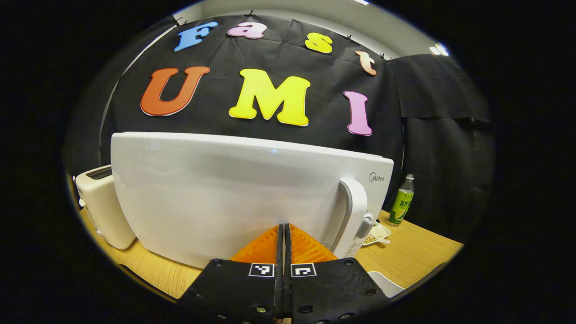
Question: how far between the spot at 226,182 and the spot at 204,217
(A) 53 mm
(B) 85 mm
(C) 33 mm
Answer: A

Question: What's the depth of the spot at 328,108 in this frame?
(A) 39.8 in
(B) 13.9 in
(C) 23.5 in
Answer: C

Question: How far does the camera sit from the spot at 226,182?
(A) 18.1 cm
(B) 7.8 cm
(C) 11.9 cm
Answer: C

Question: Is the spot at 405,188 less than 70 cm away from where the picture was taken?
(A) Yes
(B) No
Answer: A

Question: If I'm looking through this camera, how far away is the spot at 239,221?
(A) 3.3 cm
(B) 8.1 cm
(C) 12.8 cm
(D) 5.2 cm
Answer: C

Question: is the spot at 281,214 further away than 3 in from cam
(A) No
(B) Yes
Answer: B

